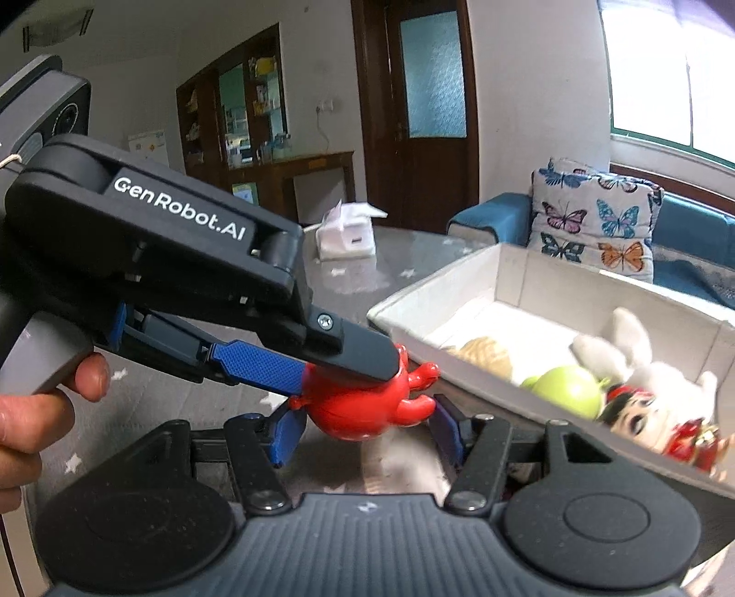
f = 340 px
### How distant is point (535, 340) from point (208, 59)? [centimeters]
420.8

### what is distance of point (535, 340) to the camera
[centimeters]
28.7

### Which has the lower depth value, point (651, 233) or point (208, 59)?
point (651, 233)

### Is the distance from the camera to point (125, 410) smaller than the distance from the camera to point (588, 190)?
yes

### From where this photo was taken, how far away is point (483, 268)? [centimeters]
31.1

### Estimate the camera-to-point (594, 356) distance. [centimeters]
23.5

